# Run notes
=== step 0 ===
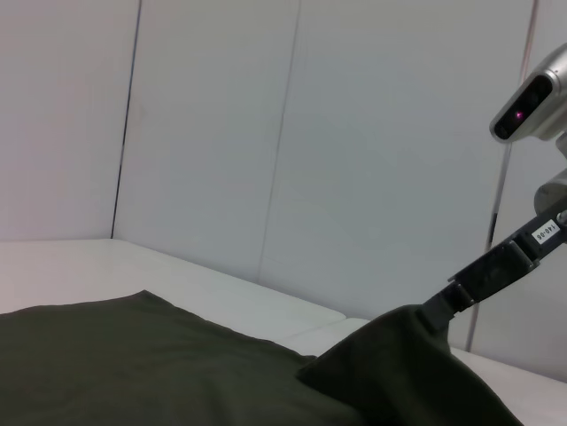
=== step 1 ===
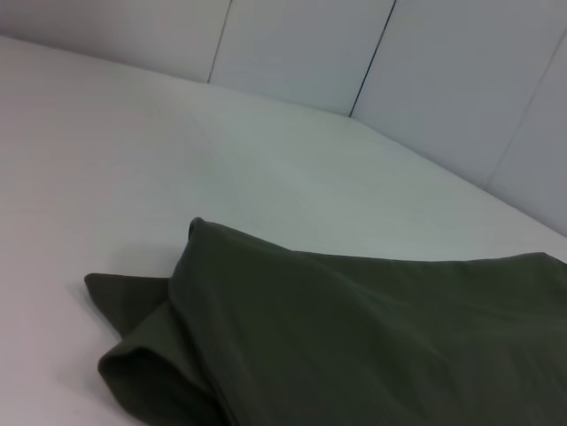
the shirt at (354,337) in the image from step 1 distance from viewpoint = 29.6 centimeters
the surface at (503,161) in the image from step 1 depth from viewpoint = 99.4 centimeters
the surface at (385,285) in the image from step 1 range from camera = 43.9 centimeters
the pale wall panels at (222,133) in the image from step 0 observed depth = 106.2 centimeters
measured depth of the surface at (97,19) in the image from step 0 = 108.2 centimeters
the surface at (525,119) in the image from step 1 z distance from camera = 96.6 centimeters
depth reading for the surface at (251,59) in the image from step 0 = 102.6 centimeters
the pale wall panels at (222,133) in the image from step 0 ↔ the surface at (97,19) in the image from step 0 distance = 33.9 centimeters
